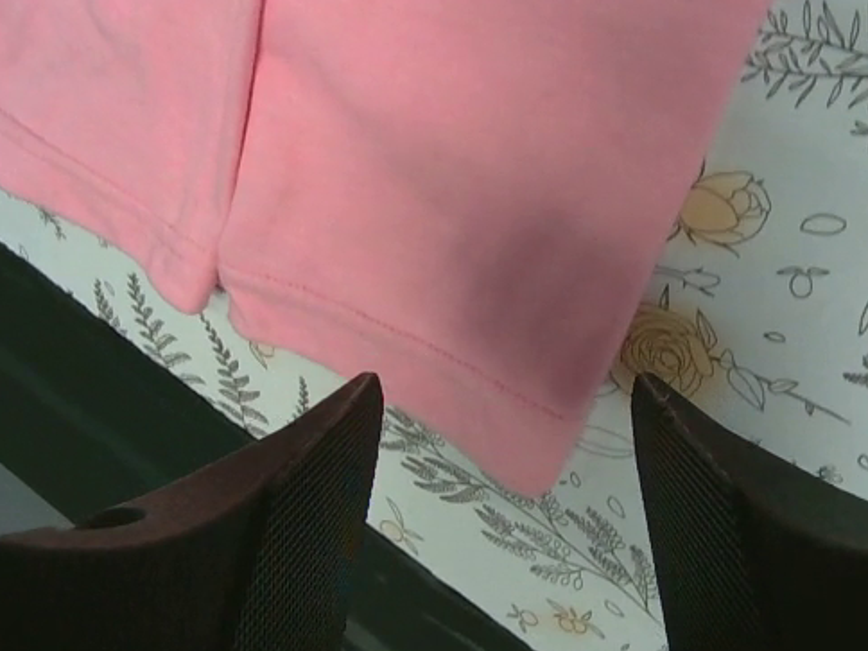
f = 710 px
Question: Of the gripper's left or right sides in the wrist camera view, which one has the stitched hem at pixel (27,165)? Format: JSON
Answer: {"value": "left"}

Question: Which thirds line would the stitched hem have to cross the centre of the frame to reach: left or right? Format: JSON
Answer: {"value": "right"}

